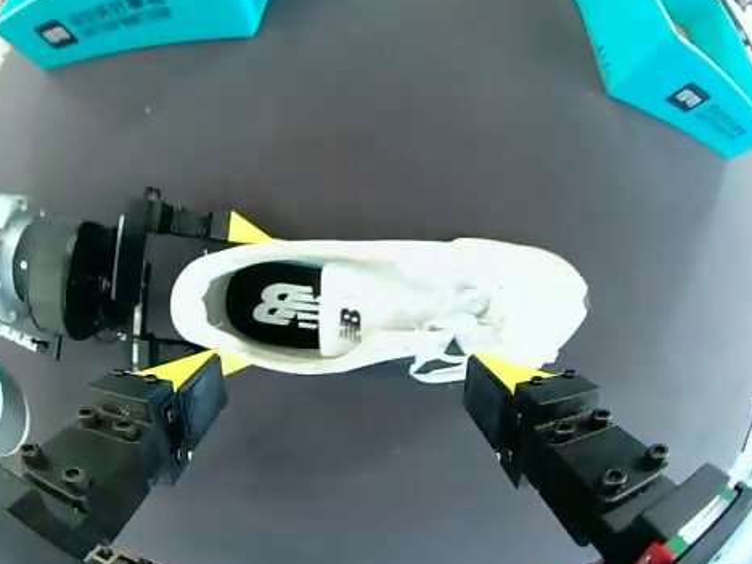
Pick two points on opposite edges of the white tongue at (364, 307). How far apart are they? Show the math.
Real span ≈ 5.9 cm
Edge pixels: (319, 310), (425, 305)
Span in pixels = √((425 - 319)² + (310 - 305)²) = 106 px
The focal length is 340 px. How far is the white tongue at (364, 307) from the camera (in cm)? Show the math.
Depth = focal length × real span / span in pixels = 340 × 5.9 / 106 = 18.9 cm
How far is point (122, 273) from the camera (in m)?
0.19
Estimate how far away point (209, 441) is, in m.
0.25
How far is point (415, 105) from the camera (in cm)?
28.8
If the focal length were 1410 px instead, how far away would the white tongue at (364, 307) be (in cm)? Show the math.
Depth = focal length × real span / span in pixels = 1410 × 5.9 / 106 = 78.5 cm
